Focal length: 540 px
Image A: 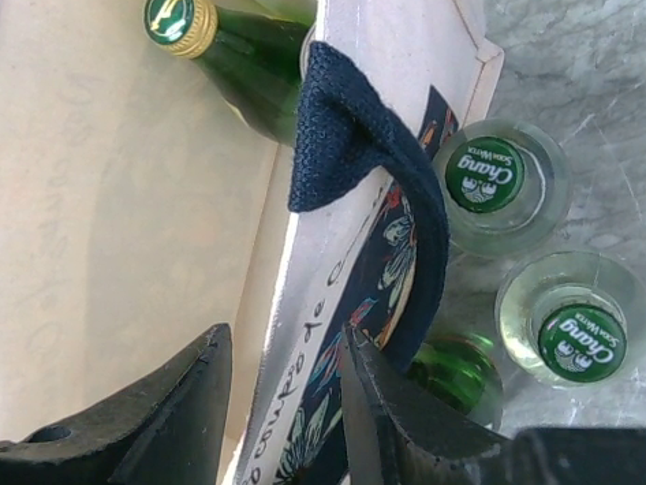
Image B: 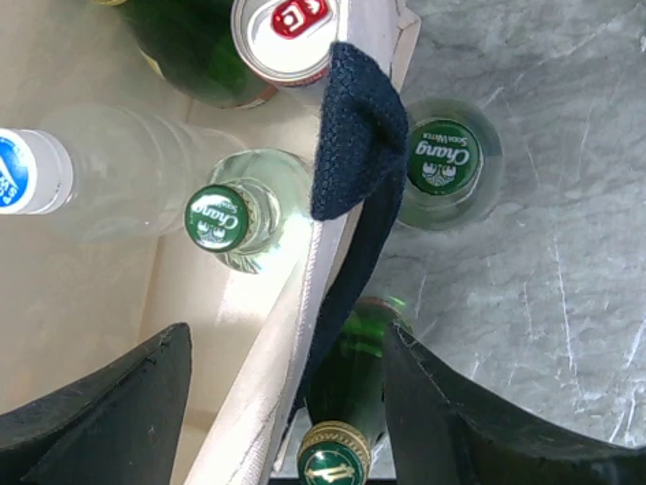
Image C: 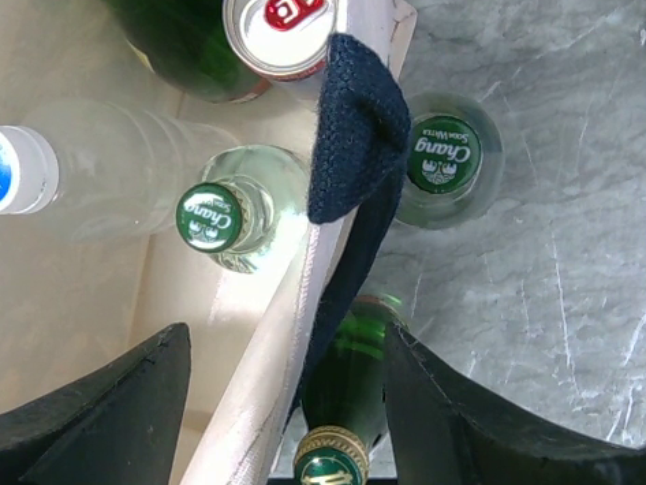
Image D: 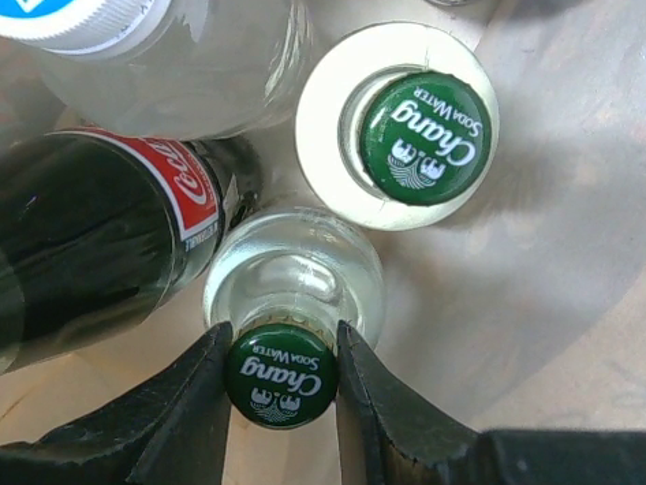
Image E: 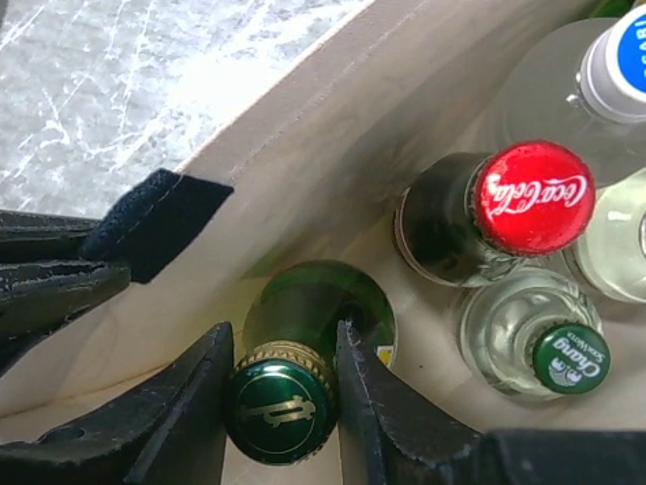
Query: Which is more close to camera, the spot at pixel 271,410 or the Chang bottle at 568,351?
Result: the spot at pixel 271,410
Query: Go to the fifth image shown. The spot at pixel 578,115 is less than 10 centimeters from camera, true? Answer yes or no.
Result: no
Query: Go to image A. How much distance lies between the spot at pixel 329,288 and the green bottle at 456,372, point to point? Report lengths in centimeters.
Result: 14.9 centimeters
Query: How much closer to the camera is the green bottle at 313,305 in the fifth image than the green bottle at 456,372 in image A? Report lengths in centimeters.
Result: 9.1 centimeters
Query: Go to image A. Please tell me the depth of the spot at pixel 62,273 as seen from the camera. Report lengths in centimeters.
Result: 25.7 centimeters
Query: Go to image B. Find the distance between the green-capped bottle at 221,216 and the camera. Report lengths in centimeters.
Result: 21.2 centimeters
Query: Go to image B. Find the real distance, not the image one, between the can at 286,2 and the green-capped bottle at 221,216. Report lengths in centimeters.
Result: 9.8 centimeters
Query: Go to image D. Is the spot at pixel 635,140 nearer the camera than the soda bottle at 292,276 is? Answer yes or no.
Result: yes
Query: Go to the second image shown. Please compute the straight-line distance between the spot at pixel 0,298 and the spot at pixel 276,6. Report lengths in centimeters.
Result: 19.0 centimeters
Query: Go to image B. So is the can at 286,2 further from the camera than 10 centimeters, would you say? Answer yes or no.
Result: yes
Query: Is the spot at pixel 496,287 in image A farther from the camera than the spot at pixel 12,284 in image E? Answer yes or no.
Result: yes
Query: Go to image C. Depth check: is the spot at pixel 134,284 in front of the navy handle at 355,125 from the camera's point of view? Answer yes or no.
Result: no
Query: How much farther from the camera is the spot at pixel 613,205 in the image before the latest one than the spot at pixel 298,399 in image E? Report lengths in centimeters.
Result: 4.0 centimeters
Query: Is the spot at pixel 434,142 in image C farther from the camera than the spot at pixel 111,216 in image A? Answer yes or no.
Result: no
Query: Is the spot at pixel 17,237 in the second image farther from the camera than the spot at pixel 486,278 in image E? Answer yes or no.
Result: yes
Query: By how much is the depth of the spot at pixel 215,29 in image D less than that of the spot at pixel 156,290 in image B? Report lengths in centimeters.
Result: 29.3 centimeters
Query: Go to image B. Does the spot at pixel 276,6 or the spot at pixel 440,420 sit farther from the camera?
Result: the spot at pixel 276,6
